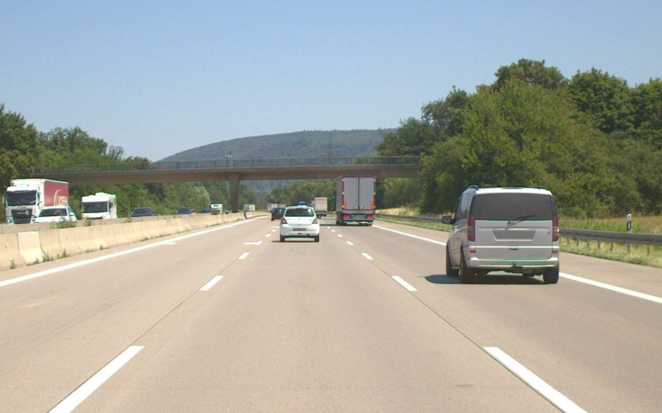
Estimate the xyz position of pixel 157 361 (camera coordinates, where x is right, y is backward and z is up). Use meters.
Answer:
(-1.68, -16.01, -1.50)

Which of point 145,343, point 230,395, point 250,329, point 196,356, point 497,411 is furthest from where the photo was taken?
point 250,329

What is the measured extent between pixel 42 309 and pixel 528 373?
10.7 meters

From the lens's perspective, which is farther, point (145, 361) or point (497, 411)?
point (145, 361)

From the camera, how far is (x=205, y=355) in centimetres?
1674

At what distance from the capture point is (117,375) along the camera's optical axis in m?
14.8

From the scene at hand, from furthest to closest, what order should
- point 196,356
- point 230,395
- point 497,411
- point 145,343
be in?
point 145,343, point 196,356, point 230,395, point 497,411

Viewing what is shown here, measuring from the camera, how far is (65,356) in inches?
655

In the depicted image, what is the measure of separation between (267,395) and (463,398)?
1.58 m

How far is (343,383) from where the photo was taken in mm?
14324

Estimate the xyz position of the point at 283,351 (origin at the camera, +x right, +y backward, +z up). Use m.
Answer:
(-0.50, -17.42, -1.52)

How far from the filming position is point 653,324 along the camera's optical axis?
21359 millimetres

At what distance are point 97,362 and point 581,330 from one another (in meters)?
6.98

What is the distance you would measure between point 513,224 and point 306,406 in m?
18.4

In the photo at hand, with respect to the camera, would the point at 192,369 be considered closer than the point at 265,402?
No

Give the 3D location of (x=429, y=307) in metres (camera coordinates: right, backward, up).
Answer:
(1.48, -24.81, -1.51)

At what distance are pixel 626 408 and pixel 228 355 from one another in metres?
5.42

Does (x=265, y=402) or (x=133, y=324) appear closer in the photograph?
(x=265, y=402)

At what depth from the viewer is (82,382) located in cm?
1418

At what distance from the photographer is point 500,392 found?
1361cm

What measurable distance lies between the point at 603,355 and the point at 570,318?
17.7ft

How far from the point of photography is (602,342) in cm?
1858

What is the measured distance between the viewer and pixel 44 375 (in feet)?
48.4
